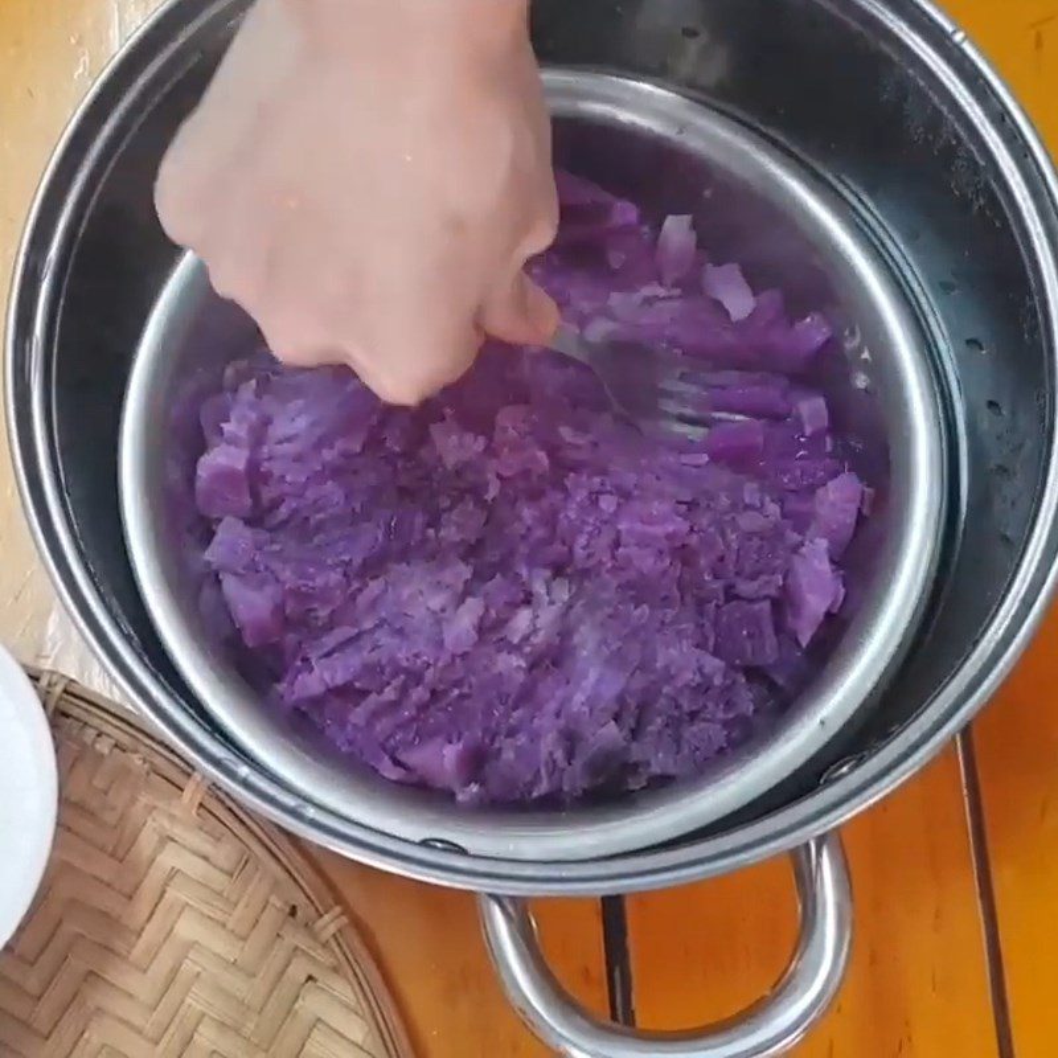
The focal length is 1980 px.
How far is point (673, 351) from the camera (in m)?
0.536
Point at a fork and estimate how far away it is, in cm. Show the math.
Location: (647, 384)
Opposite edges: (557, 333), (742, 421)
Apparent size = sqrt((742 - 557)^2 + (421 - 333)^2) = 205 px
Actual size: about 5.6 cm
Depth = focal length * actual size / apparent size = 1980 * 5.6 / 205 = 54.1 cm
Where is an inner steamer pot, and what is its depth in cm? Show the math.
Location: (868, 409)
Opposite edges: (180, 667), (914, 323)
Apparent size = sqrt((914 - 180)^2 + (667 - 323)^2) = 811 px
Actual size: about 20.5 cm
Depth = focal length * actual size / apparent size = 1980 * 20.5 / 811 = 50.0 cm
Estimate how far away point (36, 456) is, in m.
0.467
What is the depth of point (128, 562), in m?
0.488
